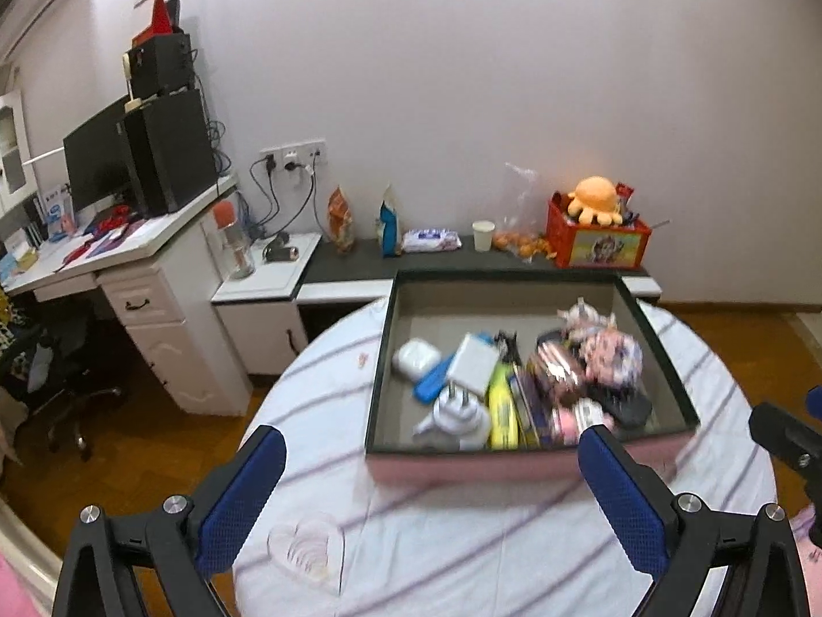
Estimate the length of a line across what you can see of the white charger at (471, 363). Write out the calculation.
Physical size ≈ 4.0 cm
Endpoints: (454, 355), (492, 374)
Apparent size = √((492 - 454)² + (374 - 355)²) = 42 px
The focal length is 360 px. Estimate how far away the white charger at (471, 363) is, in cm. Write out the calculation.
Depth = focal length · physical size / apparent size = 360 · 4.0 / 42 = 34.3 cm
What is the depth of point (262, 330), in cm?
106.8
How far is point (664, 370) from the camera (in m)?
0.292
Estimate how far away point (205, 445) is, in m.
1.059
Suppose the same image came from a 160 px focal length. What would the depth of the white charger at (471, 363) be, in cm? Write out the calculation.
Depth = focal length · physical size / apparent size = 160 · 4.0 / 42 = 15.2 cm
